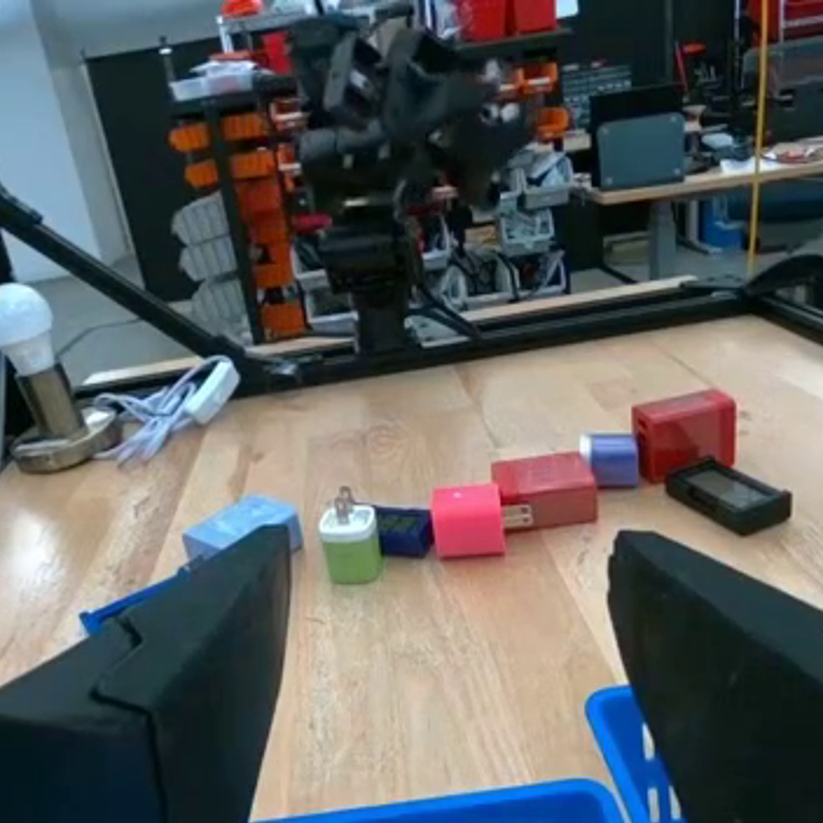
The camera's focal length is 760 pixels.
Prompt: What left-right shift would put the TCP in line with the red block located at (683, 424)?
A. right by 17.6 cm
B. left by 17.6 cm
Response: A

Prompt: If I'm looking through this camera, how far away is the red block located at (683, 424)?
A. 45.4 cm
B. 20.7 cm
Response: A

